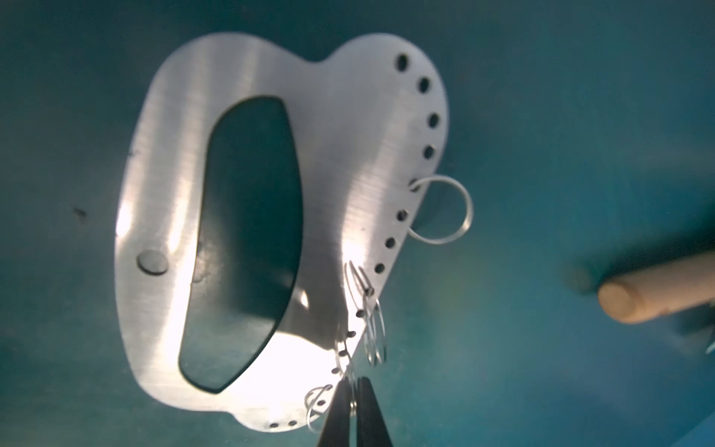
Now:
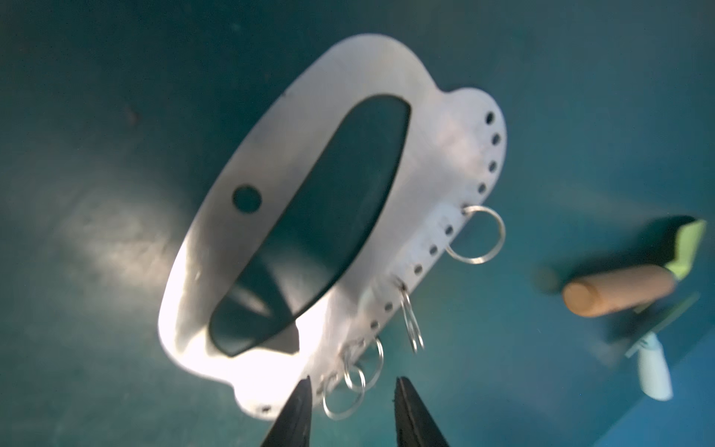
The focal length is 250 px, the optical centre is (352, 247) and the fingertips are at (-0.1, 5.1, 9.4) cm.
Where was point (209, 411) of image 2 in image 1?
[215, 436]
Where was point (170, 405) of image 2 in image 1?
[178, 434]
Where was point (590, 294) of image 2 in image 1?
[630, 297]
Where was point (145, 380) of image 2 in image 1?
[151, 417]
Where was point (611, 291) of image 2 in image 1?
[660, 292]
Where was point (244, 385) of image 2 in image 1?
[243, 411]
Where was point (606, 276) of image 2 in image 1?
[655, 273]
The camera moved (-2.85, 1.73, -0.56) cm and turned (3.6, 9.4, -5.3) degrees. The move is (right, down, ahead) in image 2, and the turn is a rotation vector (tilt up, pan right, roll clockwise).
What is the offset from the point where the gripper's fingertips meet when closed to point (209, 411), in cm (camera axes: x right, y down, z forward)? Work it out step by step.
Match in image 1: (215, 436)
Lens distortion: small
Corrected for the turn = (215, 436) rotated by (-3.6, -9.4, 5.3) degrees = (124, 470)
Parallax in x = 124 - 209 = -85 px
Pixels from centre = 124 - 352 = -228 px
Depth = (focal length × move right - pixels from centre × move ahead) / parallax = (250 × (-2.85) - (-228) × (-0.56)) / (-85) = (-712.5 - 127.68) / (-85) = -840.18 / (-85) = 9.9 cm
Right of the camera ≈ -5.7 cm
Down from the camera ≈ 6.0 cm
Offset = (right, down, depth) - fingertips = (-5.7, 6.0, 9.9) - (-0.1, 5.1, 9.4) = (-5.6, 0.9, 0.5) cm
Between the fingers? no
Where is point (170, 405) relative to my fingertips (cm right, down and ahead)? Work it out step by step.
Match in image 1: (178, 434)
Lens distortion: small
Corrected for the turn = (178, 434) rotated by (-3.6, -9.4, 5.3) degrees = (73, 470)
Parallax in x = 73 - 170 = -97 px
Pixels from centre = 73 - 352 = -279 px
Depth = (focal length × move right - pixels from centre × move ahead) / parallax = (250 × (-2.85) - (-279) × (-0.56)) / (-97) = (-712.5 - 156.24) / (-97) = -868.74 / (-97) = 9.0 cm
Right of the camera ≈ -6.5 cm
Down from the camera ≈ 5.3 cm
Offset = (right, down, depth) - fingertips = (-6.5, 5.3, 9.0) - (-0.1, 5.1, 9.4) = (-6.4, 0.2, -0.4) cm
Between the fingers? no
